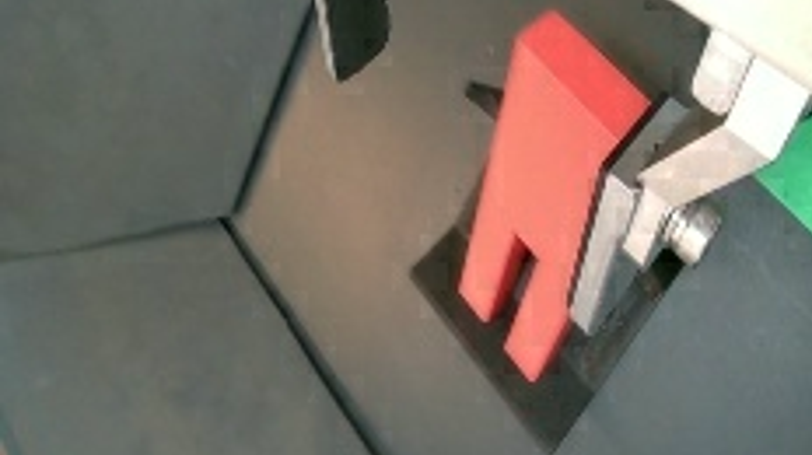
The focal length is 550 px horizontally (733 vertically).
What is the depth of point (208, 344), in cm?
44.2
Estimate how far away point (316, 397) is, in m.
0.428
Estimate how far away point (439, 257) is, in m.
0.352
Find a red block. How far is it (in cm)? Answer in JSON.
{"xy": [565, 117], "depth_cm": 21.6}
